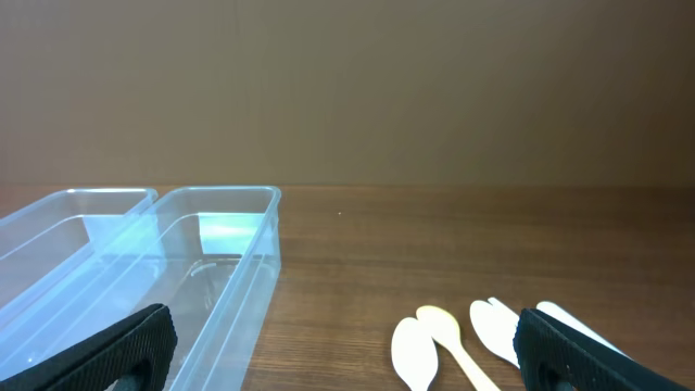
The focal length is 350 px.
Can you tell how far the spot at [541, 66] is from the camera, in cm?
51.3 cm

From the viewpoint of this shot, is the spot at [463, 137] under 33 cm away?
No

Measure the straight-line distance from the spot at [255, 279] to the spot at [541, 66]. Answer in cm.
49.4 cm

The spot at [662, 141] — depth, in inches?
21.4 in

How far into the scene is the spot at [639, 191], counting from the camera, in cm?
56.3 cm

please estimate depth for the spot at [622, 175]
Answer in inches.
22.6 in

